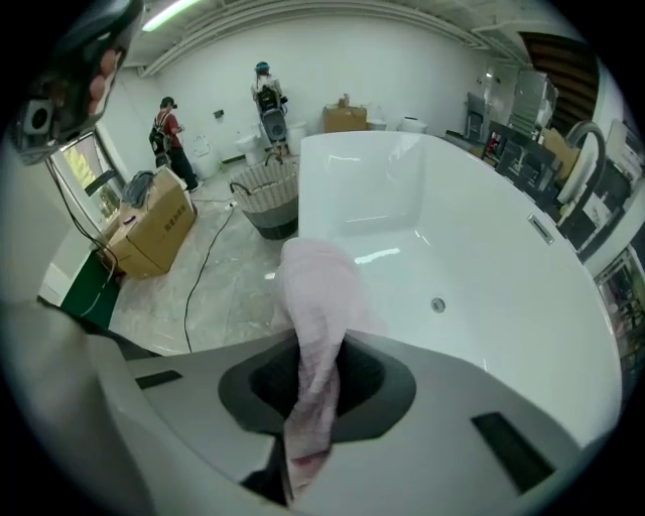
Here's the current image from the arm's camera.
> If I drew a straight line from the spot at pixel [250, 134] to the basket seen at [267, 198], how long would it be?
around 100.1 in
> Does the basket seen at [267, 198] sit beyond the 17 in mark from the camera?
yep
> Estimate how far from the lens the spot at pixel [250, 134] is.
around 83.9 in
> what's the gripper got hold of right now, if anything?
it's holding a pale pink cloth that looks like a towel.
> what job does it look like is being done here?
moving a towel, maybe between the tub and basket
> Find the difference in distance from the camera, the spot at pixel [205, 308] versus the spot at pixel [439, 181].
around 5.8 in
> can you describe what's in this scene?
it's a fisheye view of a bright room with white walls and a shiny grey floor, with a big white bathtub in front and a pale pink cloth in the gripper. there's a two-tone basket by the tub, a cardboard box on the left with dark fabric on top, and more boxes and white bins along the back wall. two people are standing toward the back, and there's various equipment on the right.
